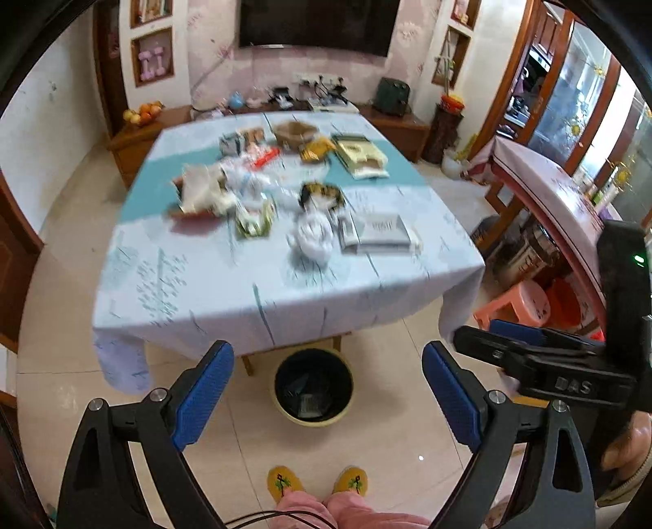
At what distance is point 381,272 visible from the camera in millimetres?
355

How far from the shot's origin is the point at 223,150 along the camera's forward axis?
46.4 cm

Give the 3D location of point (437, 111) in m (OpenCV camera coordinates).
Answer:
(0.919, -1.349, 1.587)

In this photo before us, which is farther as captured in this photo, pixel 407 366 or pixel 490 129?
pixel 490 129

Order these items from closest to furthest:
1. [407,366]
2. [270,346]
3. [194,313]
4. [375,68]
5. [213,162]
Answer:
[194,313] → [270,346] → [213,162] → [407,366] → [375,68]

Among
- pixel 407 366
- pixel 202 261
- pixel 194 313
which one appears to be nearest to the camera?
pixel 194 313

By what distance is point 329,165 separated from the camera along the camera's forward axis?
0.500m

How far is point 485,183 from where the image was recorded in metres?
1.976

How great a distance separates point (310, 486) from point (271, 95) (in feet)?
6.936

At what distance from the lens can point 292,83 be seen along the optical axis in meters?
1.411

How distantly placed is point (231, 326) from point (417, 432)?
857 mm

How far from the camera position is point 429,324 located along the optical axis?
3.481 feet

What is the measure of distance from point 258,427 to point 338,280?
70.8 cm

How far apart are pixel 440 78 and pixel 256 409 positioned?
8.433ft

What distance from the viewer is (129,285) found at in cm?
28.5

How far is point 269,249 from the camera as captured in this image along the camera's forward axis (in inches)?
13.88

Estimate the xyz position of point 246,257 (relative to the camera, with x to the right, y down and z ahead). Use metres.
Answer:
(-0.109, -0.025, 0.339)

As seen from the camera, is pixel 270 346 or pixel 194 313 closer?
pixel 194 313

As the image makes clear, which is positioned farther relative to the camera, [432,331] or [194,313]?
[432,331]

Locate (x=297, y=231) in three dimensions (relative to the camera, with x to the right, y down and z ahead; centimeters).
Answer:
(-3.6, -5.9, 32.5)

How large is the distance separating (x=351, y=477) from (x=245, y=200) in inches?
34.35

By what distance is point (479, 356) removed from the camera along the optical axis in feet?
0.417

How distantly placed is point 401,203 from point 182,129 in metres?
0.656
